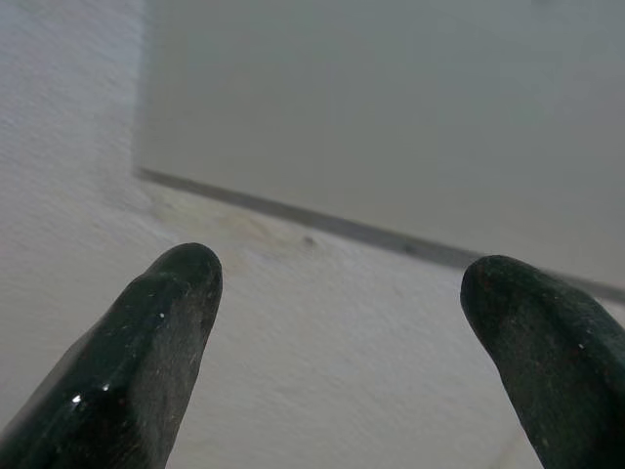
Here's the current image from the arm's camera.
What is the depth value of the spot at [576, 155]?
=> Roughly 7.3 in
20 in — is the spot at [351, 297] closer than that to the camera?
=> Yes
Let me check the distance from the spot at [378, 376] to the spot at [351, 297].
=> Roughly 2.5 in
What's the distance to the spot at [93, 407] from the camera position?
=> Roughly 2.1 in
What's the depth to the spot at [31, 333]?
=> Roughly 10.1 in
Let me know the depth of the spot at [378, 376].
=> Roughly 10.1 in
